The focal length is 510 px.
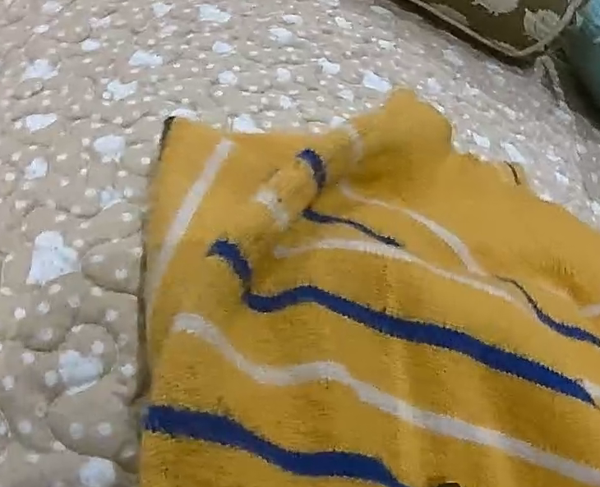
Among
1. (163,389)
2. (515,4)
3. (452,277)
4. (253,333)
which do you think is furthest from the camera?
(515,4)

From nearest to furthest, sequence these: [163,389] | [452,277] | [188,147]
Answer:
[163,389], [452,277], [188,147]

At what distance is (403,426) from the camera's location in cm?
10.7

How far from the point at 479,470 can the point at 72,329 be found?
11.0 centimetres

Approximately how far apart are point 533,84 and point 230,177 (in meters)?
0.32

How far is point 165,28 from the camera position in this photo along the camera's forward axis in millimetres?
231

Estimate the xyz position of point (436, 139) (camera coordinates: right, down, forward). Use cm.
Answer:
(5.3, -4.3, 19.4)

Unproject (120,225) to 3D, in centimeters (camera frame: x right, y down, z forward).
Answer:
(-5.5, -0.7, 15.0)

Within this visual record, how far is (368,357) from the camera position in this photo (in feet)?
0.38

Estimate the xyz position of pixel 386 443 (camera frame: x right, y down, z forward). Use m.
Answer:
(0.019, 0.043, 0.101)

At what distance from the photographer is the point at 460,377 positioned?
118mm

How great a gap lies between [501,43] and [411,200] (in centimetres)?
25.1

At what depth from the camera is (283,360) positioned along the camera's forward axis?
0.11 meters

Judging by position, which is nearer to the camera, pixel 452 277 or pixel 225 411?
pixel 225 411

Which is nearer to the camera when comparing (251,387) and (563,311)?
(251,387)

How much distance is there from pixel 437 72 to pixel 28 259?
267 millimetres

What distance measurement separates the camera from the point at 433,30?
0.35 meters

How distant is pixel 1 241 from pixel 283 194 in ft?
0.27

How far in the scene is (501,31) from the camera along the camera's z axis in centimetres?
33.9

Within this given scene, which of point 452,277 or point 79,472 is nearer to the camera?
point 79,472

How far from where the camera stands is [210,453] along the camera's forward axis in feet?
0.28

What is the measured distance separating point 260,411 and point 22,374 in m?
0.06

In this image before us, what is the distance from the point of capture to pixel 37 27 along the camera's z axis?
0.665ft
